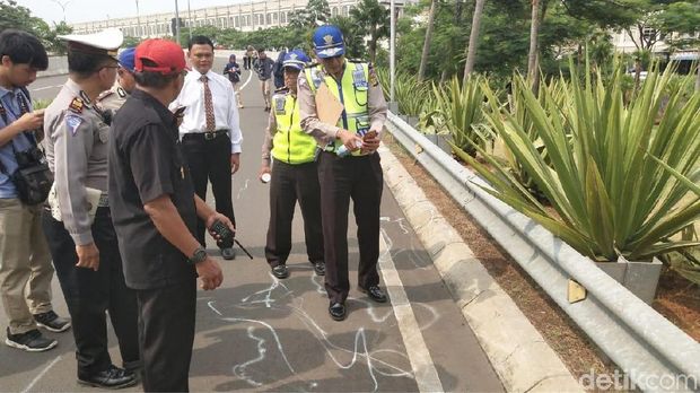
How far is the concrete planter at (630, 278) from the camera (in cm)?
290.0
